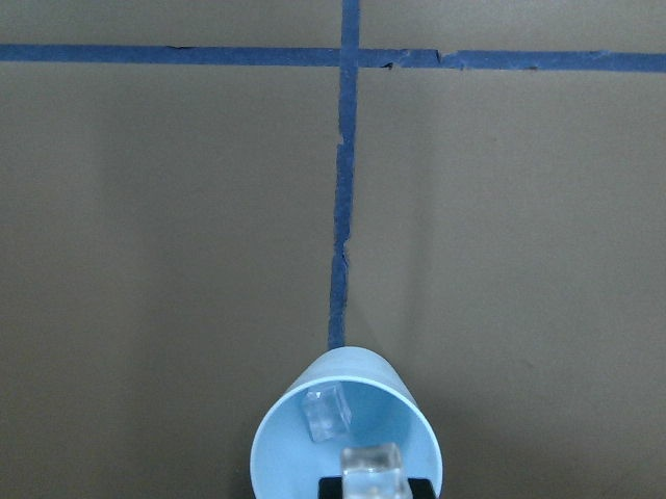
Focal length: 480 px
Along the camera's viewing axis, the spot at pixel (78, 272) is 28.3 cm out.
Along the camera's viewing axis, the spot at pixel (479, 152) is 26.1 cm out.
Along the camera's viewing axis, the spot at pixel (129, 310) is 28.2 cm out.
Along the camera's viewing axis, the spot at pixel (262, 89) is 26.8 cm out.
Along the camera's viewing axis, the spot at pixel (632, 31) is 25.0 cm out.
